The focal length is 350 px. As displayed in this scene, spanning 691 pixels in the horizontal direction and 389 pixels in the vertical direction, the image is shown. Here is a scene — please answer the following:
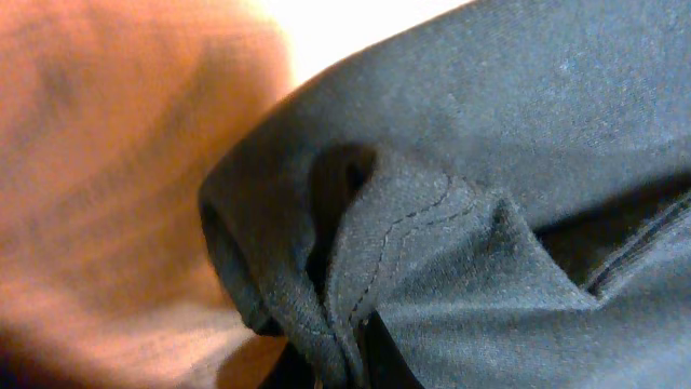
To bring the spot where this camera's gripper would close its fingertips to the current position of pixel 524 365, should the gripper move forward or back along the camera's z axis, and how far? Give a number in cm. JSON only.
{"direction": "forward", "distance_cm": 2.2}

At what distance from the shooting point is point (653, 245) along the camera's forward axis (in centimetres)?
11.3

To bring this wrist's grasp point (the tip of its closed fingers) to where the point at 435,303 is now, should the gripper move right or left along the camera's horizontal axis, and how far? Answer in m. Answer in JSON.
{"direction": "right", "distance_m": 0.026}

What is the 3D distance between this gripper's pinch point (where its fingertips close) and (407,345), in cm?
2.2

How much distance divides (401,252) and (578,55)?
0.229 ft

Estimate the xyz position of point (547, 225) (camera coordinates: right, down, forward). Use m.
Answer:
(0.062, 0.009, 0.107)

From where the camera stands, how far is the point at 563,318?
11.5cm

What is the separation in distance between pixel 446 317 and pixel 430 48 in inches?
2.90

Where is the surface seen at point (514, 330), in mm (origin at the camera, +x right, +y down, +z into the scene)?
(54, 43, 112)

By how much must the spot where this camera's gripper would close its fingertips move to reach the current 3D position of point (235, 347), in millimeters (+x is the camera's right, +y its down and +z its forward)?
(-30, 8, 1)

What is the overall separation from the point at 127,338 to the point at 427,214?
3.26 inches

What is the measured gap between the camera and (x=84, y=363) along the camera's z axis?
8.8 cm

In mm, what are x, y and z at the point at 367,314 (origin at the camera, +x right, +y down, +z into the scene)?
(5, 29, 84)

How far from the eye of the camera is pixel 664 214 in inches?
4.49

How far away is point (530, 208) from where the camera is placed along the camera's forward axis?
0.102 m

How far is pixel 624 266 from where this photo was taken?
0.113 m

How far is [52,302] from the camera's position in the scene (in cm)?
8.1

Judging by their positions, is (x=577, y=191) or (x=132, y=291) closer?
(x=132, y=291)

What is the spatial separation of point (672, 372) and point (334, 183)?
17.1 cm

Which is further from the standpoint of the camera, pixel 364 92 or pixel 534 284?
pixel 534 284

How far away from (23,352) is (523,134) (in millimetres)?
137

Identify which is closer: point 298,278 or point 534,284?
point 298,278

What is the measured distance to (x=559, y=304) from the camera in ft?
0.370

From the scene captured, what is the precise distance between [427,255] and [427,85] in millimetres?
44

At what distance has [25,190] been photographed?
72 millimetres
